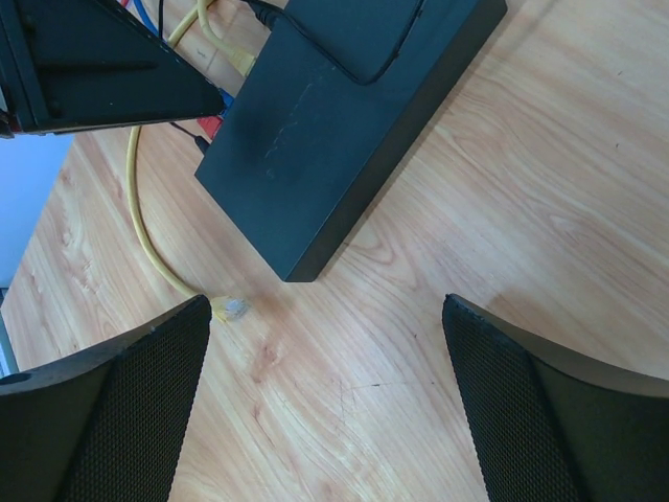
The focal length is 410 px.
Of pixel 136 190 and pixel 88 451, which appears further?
pixel 136 190

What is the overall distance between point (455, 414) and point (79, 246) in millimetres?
363

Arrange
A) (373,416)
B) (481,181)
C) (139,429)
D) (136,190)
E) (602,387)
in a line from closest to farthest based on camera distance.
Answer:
(602,387) < (139,429) < (481,181) < (373,416) < (136,190)

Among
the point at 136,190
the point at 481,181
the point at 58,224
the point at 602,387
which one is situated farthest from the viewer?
the point at 58,224

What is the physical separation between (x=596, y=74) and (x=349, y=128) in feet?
0.326

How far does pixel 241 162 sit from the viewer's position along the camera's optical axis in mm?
224

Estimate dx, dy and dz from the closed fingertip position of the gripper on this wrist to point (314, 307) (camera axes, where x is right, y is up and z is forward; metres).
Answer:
(-0.007, -0.012, 0.072)

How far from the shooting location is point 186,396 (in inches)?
4.84

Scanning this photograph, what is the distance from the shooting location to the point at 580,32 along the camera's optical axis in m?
0.157

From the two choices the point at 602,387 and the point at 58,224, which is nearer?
the point at 602,387

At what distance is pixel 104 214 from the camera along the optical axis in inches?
14.08

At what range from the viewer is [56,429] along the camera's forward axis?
66mm

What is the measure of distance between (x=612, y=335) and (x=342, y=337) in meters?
0.117

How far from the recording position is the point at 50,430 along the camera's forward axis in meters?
0.064

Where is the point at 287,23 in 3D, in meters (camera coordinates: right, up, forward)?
(-0.022, 0.119, 0.211)

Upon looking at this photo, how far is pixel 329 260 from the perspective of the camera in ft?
0.714

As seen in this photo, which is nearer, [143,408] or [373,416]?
[143,408]

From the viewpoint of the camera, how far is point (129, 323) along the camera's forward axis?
323mm

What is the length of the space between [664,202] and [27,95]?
0.757 feet

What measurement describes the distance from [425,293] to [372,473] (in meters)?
0.092

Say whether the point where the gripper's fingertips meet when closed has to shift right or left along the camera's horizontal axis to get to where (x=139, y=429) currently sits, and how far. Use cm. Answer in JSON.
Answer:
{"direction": "left", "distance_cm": 4.3}

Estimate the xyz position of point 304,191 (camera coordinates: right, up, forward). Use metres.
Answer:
(-0.012, 0.028, 0.198)

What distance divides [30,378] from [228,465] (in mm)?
208

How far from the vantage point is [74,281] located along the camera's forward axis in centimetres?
38.1

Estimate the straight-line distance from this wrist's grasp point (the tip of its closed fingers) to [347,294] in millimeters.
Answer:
62

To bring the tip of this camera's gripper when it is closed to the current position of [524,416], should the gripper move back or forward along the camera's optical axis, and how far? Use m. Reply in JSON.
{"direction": "back", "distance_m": 0.061}

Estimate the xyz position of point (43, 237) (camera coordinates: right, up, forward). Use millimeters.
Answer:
(-306, 12, 428)
